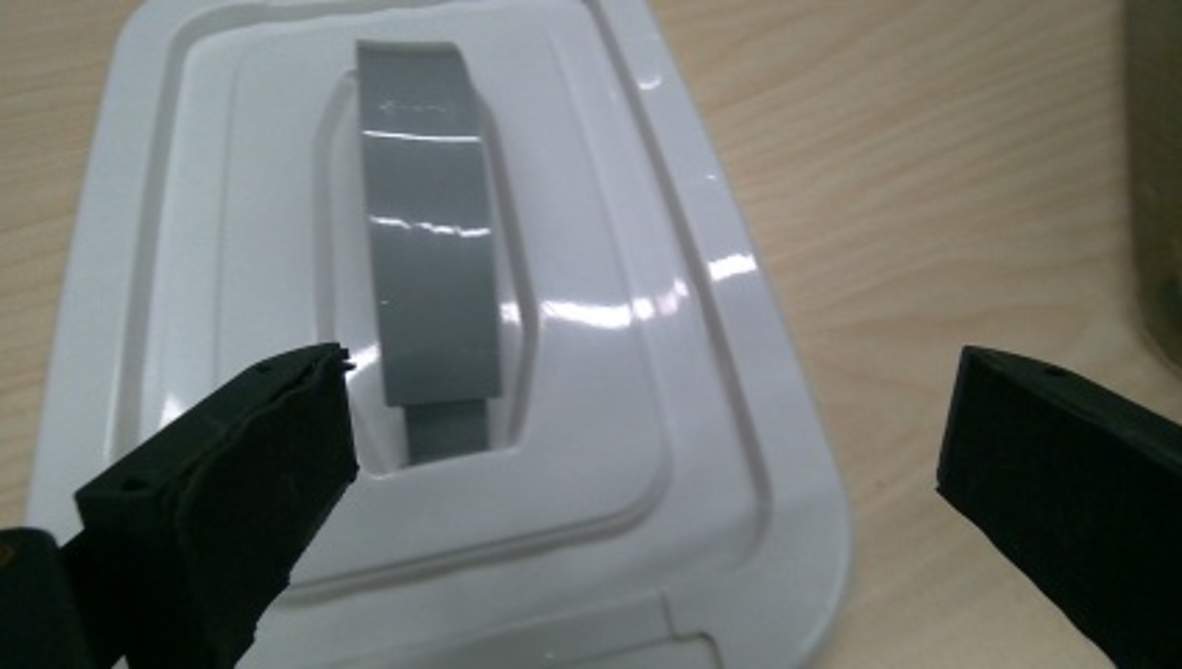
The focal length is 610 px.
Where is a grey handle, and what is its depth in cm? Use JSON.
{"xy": [430, 263], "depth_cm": 12.2}
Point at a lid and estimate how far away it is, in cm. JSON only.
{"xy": [670, 210], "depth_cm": 17.0}
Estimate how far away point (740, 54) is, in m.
0.210
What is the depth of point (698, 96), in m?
0.200
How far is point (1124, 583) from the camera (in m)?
0.062
